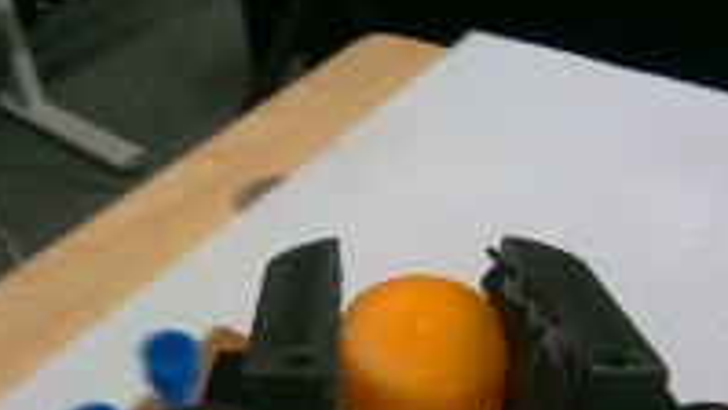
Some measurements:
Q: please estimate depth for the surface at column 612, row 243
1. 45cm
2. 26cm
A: 1
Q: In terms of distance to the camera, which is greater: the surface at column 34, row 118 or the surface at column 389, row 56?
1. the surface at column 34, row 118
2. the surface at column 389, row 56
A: 1
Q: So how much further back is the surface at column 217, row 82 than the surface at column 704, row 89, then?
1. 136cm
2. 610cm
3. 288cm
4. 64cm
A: 1
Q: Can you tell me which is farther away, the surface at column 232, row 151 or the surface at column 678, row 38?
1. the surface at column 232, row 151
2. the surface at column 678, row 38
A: 2
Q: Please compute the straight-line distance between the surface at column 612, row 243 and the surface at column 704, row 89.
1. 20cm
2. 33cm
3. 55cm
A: 1
